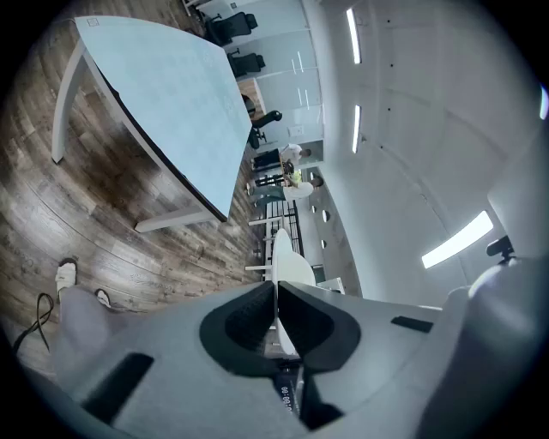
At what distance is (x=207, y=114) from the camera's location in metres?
0.432

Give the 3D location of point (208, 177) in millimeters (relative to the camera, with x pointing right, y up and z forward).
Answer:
(-243, 152, 429)

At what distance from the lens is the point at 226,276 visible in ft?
5.091

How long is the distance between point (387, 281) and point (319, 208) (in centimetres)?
301.6

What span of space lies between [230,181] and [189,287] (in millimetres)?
1046

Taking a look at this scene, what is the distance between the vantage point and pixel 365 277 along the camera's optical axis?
2475mm

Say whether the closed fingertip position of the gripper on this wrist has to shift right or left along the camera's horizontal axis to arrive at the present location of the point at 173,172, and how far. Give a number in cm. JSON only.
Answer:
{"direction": "left", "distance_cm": 28.7}

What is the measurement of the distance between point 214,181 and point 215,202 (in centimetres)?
8.8

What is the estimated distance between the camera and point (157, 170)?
0.810 meters

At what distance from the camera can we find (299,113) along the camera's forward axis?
304.4cm

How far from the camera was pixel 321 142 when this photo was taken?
12.589 feet

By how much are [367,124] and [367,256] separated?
343.7 centimetres

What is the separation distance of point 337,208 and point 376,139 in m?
2.174

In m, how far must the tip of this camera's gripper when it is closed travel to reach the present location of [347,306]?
0.061

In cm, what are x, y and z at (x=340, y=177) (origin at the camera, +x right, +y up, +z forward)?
(214.6, 136.5, 386.7)

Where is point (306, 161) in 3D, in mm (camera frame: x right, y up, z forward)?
(1152, 2097, 4455)

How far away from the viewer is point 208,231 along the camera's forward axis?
54.47 inches

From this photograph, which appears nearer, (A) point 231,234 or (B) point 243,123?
(B) point 243,123

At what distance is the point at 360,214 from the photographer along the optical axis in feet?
10.394

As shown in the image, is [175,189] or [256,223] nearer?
[175,189]

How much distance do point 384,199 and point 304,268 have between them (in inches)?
149.90

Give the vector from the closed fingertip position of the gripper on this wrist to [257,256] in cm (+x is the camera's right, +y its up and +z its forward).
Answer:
(-38.2, -76.9, 261.1)

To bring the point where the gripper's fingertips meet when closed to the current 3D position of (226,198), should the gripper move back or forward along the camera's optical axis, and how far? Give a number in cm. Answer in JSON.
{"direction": "forward", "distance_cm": 43.2}

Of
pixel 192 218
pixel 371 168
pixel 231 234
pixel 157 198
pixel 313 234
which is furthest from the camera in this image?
pixel 313 234

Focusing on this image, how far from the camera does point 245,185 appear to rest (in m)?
2.737

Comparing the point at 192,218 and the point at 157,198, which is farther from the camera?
the point at 157,198

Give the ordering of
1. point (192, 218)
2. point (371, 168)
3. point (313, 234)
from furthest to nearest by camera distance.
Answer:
1. point (313, 234)
2. point (371, 168)
3. point (192, 218)
